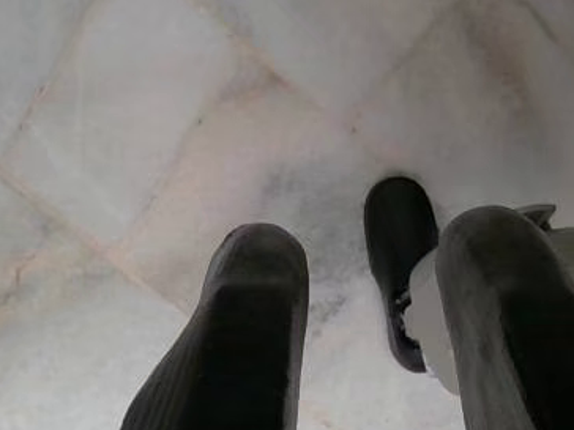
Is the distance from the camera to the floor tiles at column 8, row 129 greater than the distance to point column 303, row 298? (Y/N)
Y

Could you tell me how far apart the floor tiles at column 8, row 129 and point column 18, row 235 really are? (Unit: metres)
approx. 0.108 metres

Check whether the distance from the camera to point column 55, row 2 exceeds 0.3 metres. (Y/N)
Y

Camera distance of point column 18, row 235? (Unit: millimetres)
approx. 680 millimetres

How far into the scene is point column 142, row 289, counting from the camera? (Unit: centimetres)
approx. 67.6 centimetres

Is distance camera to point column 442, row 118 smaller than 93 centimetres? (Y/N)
Y

